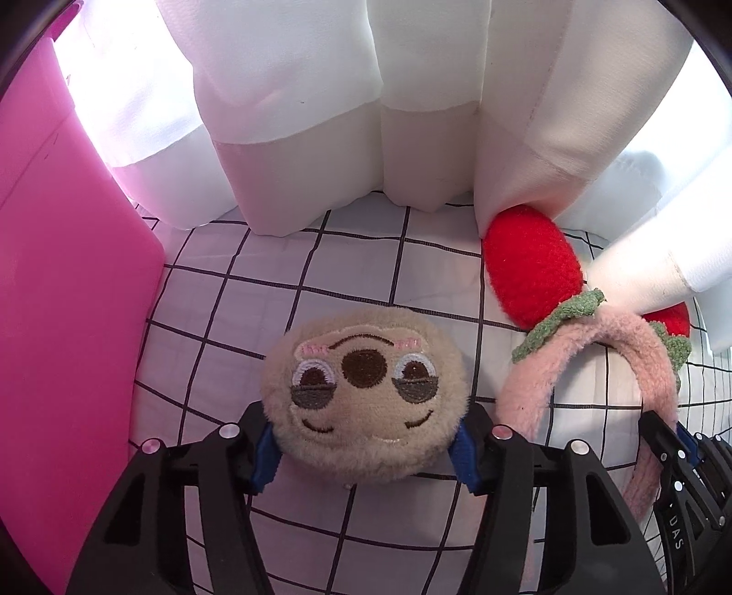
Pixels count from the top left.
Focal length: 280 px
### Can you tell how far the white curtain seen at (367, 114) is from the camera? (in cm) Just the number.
10.8

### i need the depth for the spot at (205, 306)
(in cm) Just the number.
14.3

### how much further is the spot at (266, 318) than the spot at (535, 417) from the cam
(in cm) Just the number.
4.7

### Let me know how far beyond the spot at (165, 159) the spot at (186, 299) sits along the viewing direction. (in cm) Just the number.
3.2

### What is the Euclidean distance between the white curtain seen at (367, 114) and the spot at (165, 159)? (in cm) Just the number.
11.4

